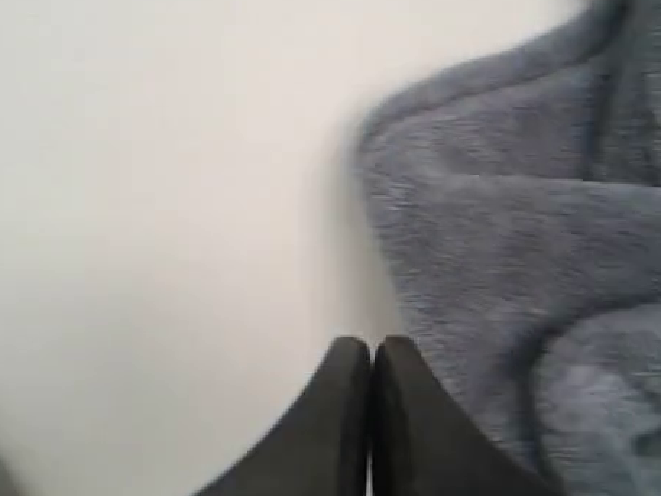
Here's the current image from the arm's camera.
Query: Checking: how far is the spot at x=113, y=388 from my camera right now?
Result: 275 mm.
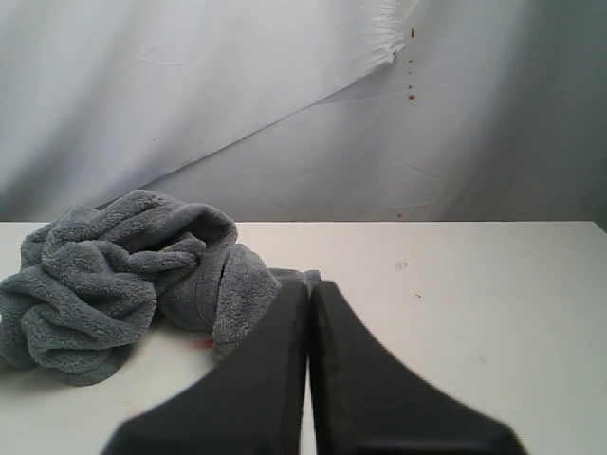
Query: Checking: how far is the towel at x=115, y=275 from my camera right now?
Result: 439 mm.
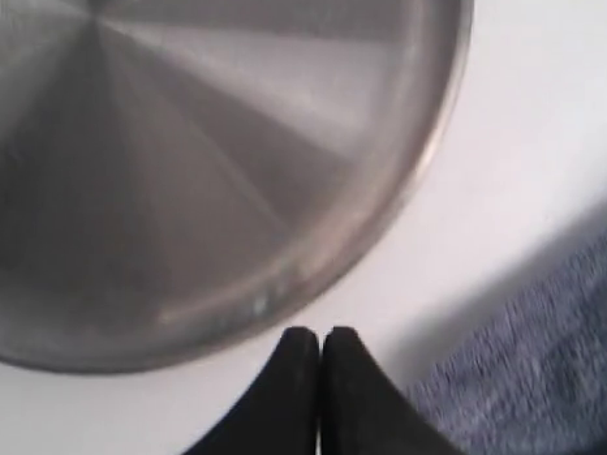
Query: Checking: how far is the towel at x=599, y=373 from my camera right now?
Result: 185 mm.
